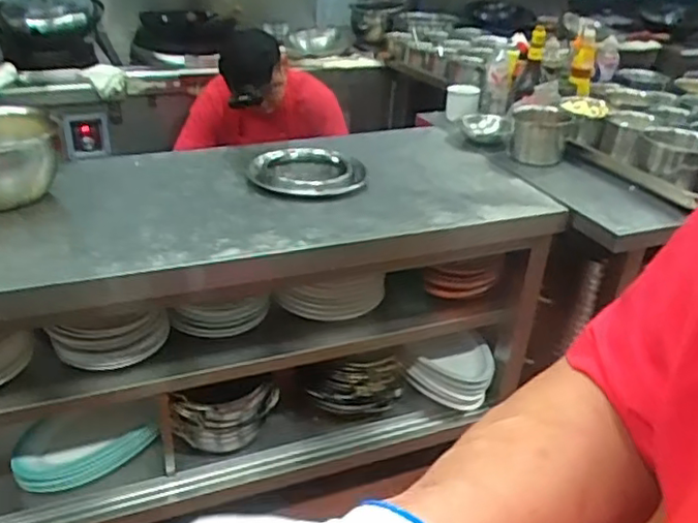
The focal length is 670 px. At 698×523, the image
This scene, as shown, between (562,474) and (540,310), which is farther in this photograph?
(540,310)

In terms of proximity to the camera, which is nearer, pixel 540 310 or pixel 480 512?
pixel 480 512

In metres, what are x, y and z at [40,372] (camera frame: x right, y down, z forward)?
(-0.630, 0.227, 1.356)

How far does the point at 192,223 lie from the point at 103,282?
23.5 cm

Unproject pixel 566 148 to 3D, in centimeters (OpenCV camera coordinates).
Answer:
(57.6, -30.0, 177.9)

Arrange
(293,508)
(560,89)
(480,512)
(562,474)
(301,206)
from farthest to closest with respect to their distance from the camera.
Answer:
(560,89) → (293,508) → (301,206) → (562,474) → (480,512)

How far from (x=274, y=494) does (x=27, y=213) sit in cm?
83.8

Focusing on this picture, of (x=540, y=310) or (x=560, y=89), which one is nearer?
(x=540, y=310)

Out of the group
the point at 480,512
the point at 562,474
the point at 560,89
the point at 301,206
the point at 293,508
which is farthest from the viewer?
the point at 560,89

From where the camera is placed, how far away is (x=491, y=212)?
145.7 cm

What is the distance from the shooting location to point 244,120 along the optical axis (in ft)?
7.314

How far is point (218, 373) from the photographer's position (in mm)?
1438

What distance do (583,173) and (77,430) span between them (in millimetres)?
1320

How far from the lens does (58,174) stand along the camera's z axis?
5.082 feet

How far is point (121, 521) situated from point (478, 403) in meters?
0.892

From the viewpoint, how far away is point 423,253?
4.599 ft

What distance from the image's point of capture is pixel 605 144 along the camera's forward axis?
1775 millimetres

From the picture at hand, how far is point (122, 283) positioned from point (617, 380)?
98.8 cm

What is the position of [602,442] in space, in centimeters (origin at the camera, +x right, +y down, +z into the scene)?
(13.0, 9.3, 34.4)

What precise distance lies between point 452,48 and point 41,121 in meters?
1.802

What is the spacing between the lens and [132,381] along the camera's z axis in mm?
1374

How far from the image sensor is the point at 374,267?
4.497 ft

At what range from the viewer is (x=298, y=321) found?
1523 mm
